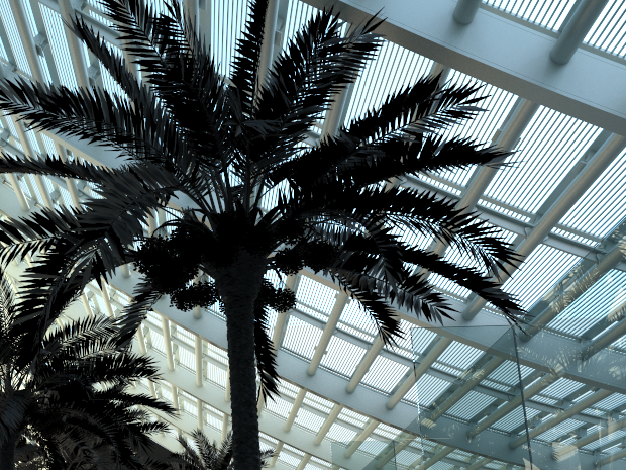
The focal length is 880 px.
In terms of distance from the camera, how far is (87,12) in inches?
484

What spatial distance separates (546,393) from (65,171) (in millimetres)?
5254

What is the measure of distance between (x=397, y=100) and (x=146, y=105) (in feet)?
6.46

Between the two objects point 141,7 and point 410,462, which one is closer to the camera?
point 410,462

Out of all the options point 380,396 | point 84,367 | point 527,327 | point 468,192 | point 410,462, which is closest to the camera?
point 527,327

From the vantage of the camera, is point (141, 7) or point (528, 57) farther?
point (528, 57)

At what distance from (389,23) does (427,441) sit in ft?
17.5

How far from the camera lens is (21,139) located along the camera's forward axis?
16.6 m

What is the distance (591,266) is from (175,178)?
175 inches

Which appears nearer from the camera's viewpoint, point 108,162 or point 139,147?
point 139,147

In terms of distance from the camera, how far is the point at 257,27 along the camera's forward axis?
7.86m

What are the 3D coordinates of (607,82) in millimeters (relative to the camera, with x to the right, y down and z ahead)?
(2667, -1352, 8547)

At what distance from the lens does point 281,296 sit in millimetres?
8513

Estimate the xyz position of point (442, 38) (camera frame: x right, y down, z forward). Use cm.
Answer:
(117, -176, 855)

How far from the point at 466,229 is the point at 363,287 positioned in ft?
5.26

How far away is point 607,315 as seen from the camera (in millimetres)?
3388

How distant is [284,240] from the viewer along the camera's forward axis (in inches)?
300

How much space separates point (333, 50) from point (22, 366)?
4.33 meters

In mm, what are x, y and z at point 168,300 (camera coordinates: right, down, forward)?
(-3309, 1490, 19954)

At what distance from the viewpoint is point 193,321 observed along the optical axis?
19813 millimetres

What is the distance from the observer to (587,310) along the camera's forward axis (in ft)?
11.7

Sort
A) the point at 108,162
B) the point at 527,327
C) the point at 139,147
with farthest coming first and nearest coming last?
the point at 108,162 → the point at 139,147 → the point at 527,327

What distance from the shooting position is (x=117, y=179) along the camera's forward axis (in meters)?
6.46
